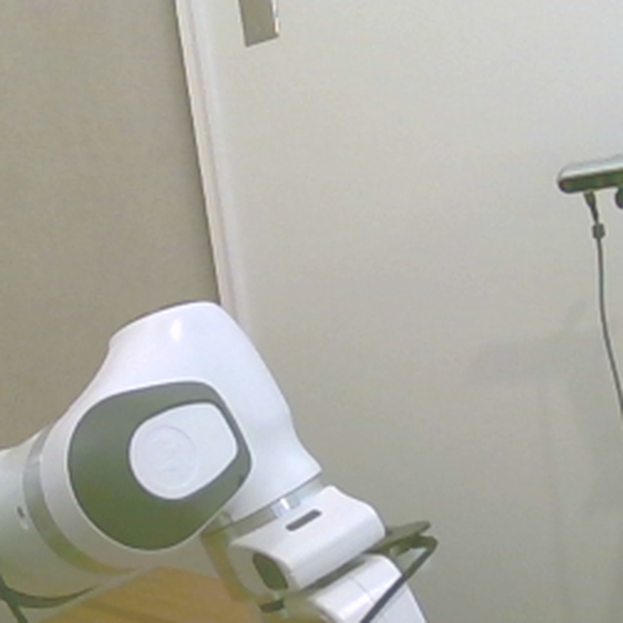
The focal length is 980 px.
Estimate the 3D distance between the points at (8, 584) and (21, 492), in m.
0.07
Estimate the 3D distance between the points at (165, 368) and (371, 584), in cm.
16.5
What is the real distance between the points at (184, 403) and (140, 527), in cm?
7.2
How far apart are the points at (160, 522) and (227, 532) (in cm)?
8.0
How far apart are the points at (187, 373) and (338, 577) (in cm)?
14.2
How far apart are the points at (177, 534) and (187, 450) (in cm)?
4.4
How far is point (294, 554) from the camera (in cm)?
52.6
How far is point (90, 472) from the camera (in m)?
0.49
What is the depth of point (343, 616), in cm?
51.6
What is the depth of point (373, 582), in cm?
52.7
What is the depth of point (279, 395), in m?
0.59
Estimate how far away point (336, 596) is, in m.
0.52
